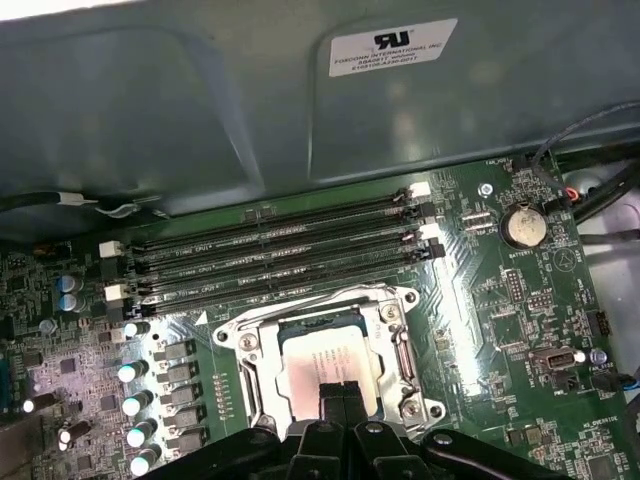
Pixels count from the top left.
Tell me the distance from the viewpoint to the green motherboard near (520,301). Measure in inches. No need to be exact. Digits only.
8
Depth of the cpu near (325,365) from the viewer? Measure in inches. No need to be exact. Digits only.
7
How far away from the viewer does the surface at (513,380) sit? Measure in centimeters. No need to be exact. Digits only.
20
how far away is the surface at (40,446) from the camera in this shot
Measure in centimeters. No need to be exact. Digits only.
18
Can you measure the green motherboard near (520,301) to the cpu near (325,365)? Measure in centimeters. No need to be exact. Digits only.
10
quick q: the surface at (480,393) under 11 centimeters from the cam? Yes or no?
No.
